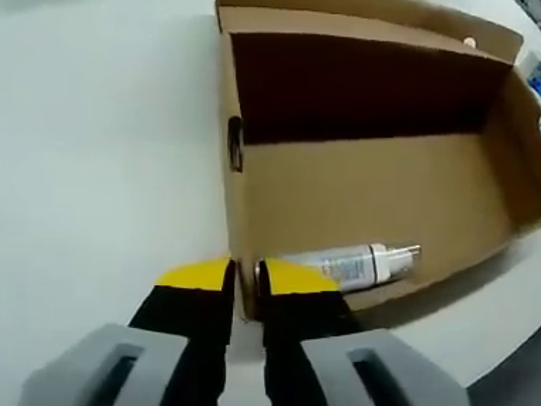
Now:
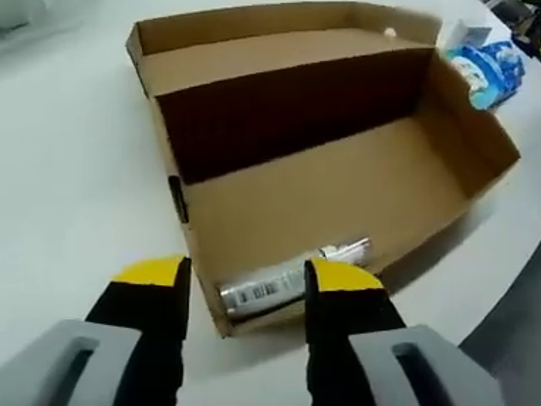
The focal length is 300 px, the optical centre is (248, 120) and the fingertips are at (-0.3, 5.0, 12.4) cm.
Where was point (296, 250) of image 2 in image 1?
[345, 240]
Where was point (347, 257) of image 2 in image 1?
[394, 261]
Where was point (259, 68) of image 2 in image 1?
[339, 33]
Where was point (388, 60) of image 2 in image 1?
[466, 66]
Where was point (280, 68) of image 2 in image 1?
[361, 39]
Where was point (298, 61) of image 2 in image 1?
[380, 38]
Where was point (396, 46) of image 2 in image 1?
[477, 53]
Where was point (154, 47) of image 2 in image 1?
[229, 0]
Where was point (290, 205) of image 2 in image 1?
[347, 189]
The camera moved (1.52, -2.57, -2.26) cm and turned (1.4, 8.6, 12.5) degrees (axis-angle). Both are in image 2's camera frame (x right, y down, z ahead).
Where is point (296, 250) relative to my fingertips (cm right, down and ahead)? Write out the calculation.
Match in image 1: (345, 240)
Lens distortion: too large to triangulate
Depth by eye ~ 22.2 cm
Right of the camera ~ 3.9 cm
Down from the camera ~ 10.3 cm
From the fingertips = (right, down, depth) - fingertips = (3.9, 10.3, 22.2) - (-0.3, 5.0, 12.4) = (4.2, 5.3, 9.8) cm
Between the fingers? no
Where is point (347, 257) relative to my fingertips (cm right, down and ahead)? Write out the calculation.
Match in image 1: (394, 261)
Lens distortion: significant, but it mostly cancels in the depth
Corrected for the turn = (394, 261) rotated by (-1.4, -8.6, -12.5) degrees = (369, 232)
Parallax in y = 232 - 257 = -25 px
Pixels from centre = 232 - 120 = 112 px
Depth = (focal length * move down - pixels from centre * move ahead) / parallax = (300 * (-2.57) - 112 * (-2.26)) / (-25) = (-771 - (-253.12)) / (-25) = -517.88 / (-25) = 20.7 cm
Right of the camera ~ 7.7 cm
Down from the camera ~ 10.6 cm
From the fingertips = (right, down, depth) - fingertips = (7.7, 10.6, 20.7) - (-0.3, 5.0, 12.4) = (8.0, 5.6, 8.3) cm
Between the fingers? no
